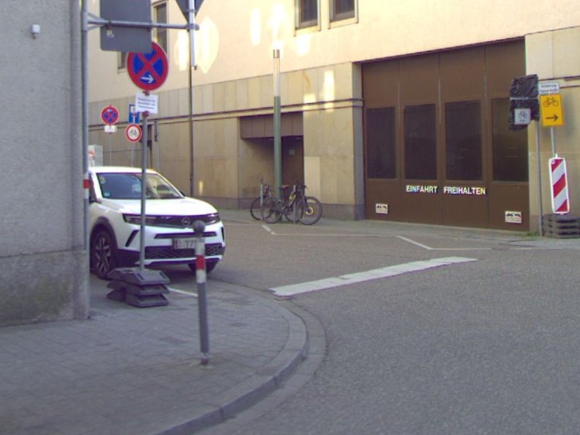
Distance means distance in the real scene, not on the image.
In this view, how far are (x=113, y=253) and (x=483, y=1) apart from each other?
1108 cm

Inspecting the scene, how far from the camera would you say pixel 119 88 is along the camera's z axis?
28790 millimetres

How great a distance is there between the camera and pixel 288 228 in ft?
55.9

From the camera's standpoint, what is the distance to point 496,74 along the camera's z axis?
17.4m

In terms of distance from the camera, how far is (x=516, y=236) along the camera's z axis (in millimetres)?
14724

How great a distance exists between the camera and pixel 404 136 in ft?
63.5

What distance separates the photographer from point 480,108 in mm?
17935

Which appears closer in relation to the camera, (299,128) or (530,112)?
(530,112)

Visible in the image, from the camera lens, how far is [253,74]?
74.6 feet

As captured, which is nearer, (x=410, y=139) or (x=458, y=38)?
(x=458, y=38)

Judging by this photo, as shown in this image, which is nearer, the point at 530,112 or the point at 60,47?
the point at 60,47

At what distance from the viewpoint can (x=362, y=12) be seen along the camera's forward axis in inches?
764

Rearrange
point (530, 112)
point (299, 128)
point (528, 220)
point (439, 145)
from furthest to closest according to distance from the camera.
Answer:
point (299, 128) > point (439, 145) > point (528, 220) > point (530, 112)

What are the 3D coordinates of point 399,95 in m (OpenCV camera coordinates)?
(2.76, -3.05, 19.42)

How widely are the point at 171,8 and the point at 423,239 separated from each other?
608 inches

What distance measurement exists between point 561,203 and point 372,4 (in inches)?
273

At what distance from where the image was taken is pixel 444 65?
18.3 m

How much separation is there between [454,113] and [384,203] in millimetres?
3021

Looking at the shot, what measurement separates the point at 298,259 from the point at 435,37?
8.44m

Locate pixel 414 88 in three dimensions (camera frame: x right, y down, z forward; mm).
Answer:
(3080, -3157, 19012)

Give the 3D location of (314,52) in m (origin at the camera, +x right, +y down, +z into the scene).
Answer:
(0.68, -4.50, 20.82)

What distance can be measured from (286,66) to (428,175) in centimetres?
545

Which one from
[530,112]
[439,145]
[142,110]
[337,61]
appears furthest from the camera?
[142,110]
